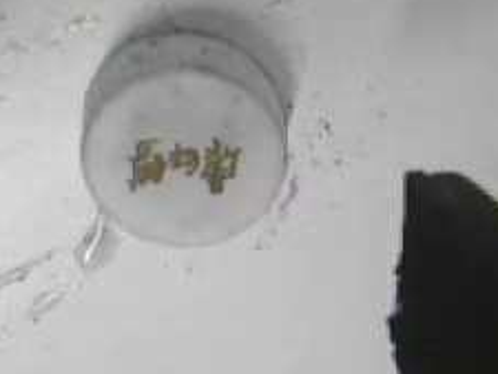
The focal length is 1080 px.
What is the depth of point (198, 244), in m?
0.153
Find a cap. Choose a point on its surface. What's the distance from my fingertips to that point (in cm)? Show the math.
Where the fingertips would meet: at (134, 260), depth ~ 12.1 cm
Cap: at (184, 136), depth ~ 14.6 cm
Forward = object depth - fingertip depth = 14.6 - 12.1 = 2.5 cm
Right of the fingertips ~ 0.7 cm
Down from the fingertips ~ -1.1 cm
Total distance = sqrt(forward**2 + right**2 + down**2) = sqrt(2.5**2 + 0.7**2 + (-1.1)**2) = 2.8 cm
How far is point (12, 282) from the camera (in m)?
0.172
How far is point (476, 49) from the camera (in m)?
0.152
